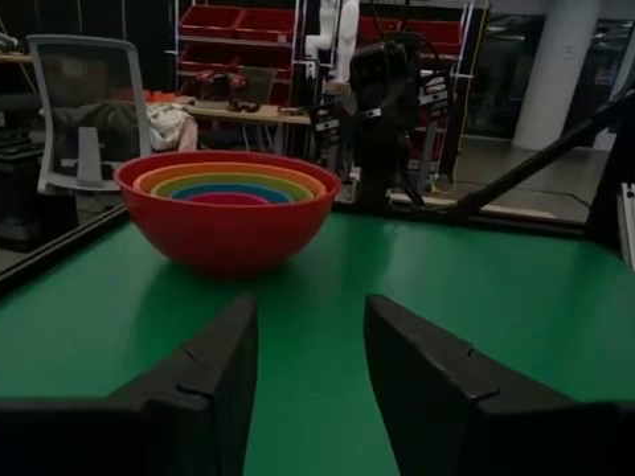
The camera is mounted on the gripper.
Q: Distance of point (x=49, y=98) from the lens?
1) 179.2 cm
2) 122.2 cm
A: 1)
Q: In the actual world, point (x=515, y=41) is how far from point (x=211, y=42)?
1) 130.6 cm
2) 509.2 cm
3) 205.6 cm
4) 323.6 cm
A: 4)
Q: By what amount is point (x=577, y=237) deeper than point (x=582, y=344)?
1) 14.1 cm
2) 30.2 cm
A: 2)
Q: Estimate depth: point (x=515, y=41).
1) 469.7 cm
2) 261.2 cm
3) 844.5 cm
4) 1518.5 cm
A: 1)
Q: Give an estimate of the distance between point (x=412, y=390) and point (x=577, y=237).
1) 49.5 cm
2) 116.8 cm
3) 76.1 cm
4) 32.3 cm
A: 3)
